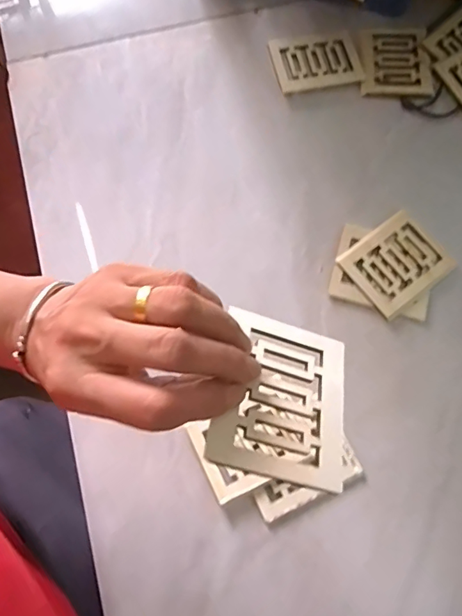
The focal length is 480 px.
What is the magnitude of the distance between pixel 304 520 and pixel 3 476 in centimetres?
22.6

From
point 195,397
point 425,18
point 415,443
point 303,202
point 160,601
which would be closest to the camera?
point 195,397

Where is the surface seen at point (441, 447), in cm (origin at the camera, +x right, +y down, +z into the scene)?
(15.9, 10.5, 35.8)

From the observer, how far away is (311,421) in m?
0.232

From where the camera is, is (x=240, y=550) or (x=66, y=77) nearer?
(x=240, y=550)

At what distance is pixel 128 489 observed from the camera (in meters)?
0.346

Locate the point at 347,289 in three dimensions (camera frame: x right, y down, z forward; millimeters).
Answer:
(95, -15, 389)

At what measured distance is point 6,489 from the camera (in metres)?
0.352

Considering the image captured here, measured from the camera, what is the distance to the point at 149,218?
40.4 cm

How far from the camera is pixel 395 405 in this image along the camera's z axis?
1.203 ft

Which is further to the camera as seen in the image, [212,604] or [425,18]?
[425,18]

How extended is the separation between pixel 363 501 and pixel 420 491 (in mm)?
43

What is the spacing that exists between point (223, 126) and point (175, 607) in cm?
38.7

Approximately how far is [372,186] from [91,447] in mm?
317

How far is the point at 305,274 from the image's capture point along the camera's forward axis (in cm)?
39.7

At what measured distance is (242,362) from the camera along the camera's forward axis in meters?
0.214

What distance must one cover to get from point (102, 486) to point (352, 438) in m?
0.188

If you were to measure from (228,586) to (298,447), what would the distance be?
0.549 feet

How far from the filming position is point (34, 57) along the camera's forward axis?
0.452 metres

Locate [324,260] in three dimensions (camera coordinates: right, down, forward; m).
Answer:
(0.078, -0.039, 0.399)

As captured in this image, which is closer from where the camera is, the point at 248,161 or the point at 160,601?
the point at 160,601

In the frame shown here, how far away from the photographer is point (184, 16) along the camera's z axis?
46.8 centimetres

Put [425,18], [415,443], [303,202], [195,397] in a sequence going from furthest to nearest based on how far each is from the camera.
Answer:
[425,18]
[303,202]
[415,443]
[195,397]
